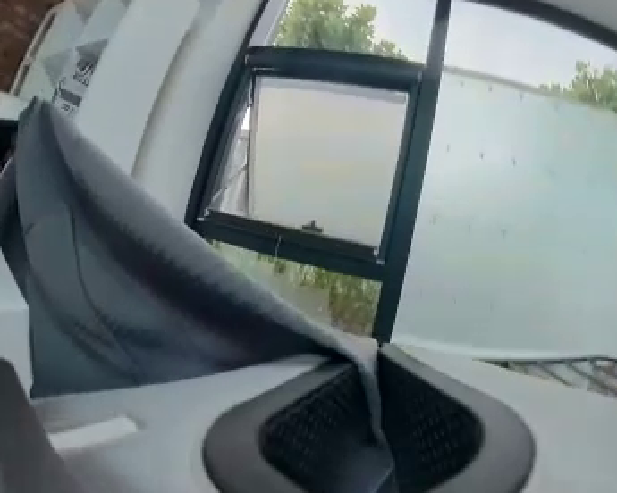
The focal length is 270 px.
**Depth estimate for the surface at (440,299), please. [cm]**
Estimated at 100.3 centimeters.

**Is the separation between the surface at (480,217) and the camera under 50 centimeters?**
no

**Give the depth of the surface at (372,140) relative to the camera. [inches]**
It's roughly 43.8 inches from the lens.

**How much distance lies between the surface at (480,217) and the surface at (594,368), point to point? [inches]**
About 27.3 inches.

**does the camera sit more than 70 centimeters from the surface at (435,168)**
yes

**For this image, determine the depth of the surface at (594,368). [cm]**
Its depth is about 48.0 centimeters.

